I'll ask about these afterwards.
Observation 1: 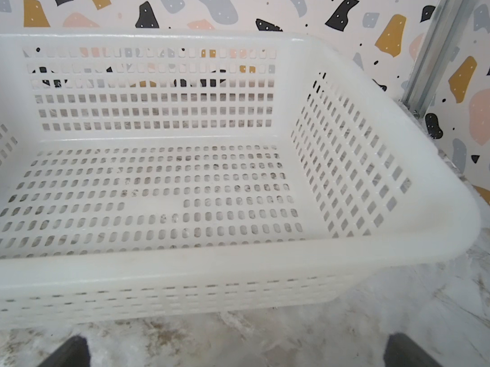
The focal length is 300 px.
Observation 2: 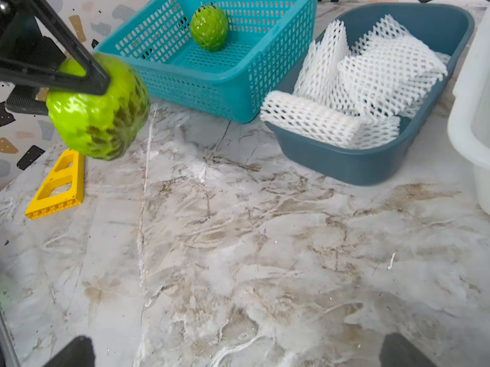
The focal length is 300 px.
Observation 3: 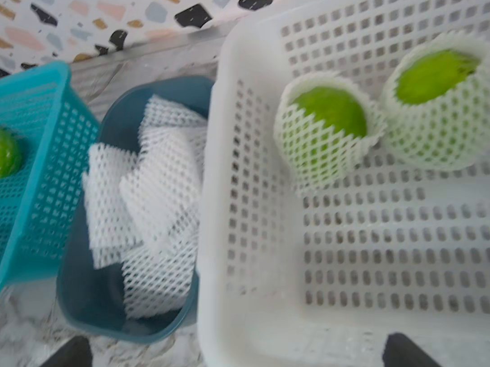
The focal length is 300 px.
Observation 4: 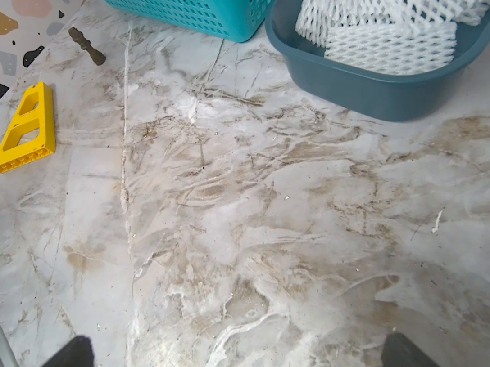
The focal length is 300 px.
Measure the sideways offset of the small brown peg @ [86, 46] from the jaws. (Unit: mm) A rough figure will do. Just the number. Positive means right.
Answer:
-214
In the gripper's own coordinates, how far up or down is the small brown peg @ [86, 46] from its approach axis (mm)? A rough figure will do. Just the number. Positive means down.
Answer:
-53
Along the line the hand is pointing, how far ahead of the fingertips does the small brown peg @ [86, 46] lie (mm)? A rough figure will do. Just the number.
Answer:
385
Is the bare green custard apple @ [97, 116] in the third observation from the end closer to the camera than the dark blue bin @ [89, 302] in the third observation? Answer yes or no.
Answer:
Yes.
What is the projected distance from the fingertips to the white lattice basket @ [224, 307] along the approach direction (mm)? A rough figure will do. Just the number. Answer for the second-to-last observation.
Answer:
74
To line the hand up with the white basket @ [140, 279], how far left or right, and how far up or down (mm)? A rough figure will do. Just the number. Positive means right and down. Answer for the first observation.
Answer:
(-36, -9)
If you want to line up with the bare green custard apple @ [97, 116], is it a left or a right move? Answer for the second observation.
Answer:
left
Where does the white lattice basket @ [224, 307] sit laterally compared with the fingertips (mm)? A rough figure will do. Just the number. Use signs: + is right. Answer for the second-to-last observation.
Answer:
-10
